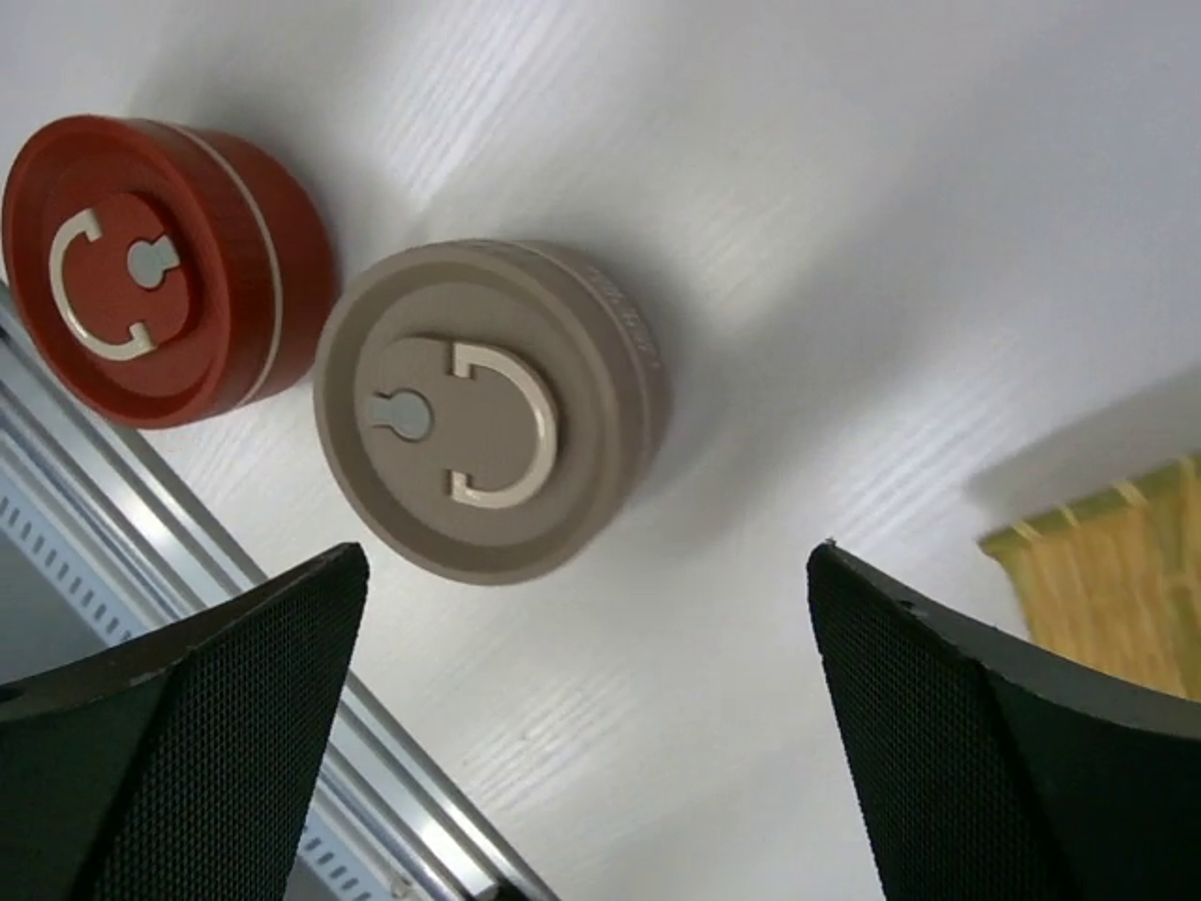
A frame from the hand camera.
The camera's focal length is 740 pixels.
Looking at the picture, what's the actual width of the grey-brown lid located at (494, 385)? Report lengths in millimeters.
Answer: 111 millimeters.
